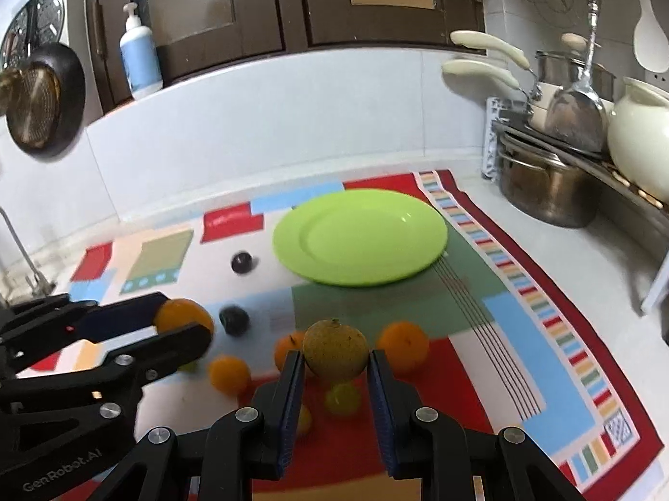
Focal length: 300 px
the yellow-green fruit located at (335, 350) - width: 0.025 meters
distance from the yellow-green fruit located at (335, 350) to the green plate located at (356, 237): 0.279 meters
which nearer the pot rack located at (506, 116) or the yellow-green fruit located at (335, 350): the yellow-green fruit
